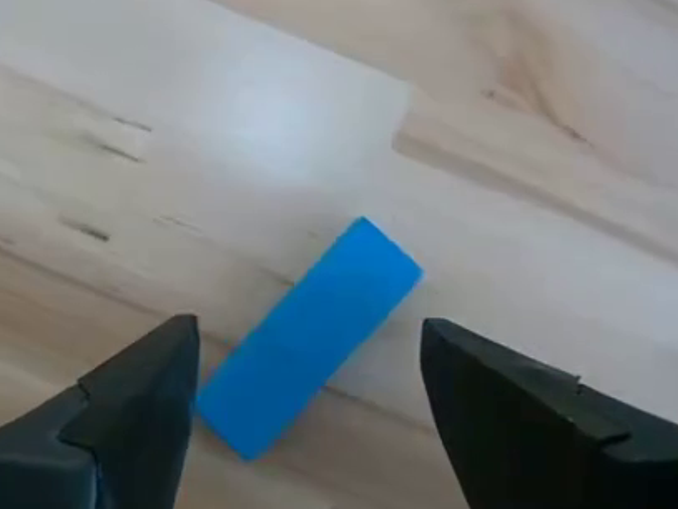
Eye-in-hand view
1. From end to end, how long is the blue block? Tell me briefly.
In real life, the blue block is about 76 millimeters long.
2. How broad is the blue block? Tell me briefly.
Side to side, the width of the blue block is about 26 millimeters.
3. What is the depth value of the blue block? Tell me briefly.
The blue block sits 161 millimeters from the camera.
